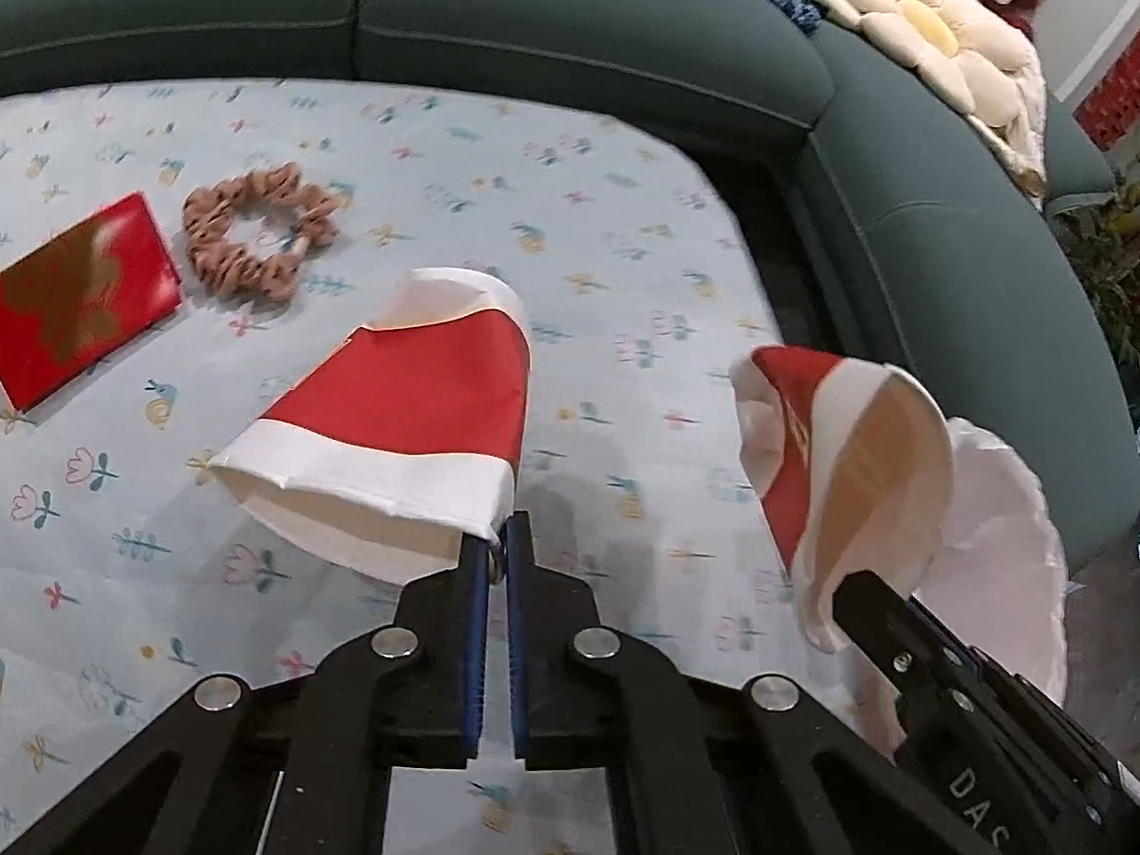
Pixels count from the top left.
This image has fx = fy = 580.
If this photo were turned upside down, would the red packet @ column 102, row 281 show up to the right or left of the red-and-white paper cup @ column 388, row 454? Right
Suppose the image is cut down the middle and the two halves trade places. Would the red-and-white paper cup then sit in the left-hand half? No
If a hand at the photo's centre reaches for the red packet @ column 102, row 281, does it go left or right? Left
